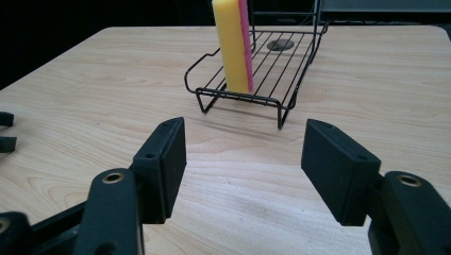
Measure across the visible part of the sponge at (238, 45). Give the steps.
Physical span ≈ 3.0 cm
Opposite edges: (221, 47), (249, 45)
Span in pixels = √((249 - 221)² + (47 - 45)²) = 28 px
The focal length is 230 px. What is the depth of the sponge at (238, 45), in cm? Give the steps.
Distance from the camera = focal length · physical span / span in pixels = 230 · 3.0 / 28 = 24.6 cm
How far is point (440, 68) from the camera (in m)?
0.31
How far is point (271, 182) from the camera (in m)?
0.23
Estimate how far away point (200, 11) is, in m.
1.61
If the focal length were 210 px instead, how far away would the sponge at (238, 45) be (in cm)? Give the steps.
Distance from the camera = focal length · physical span / span in pixels = 210 · 3.0 / 28 = 22.5 cm
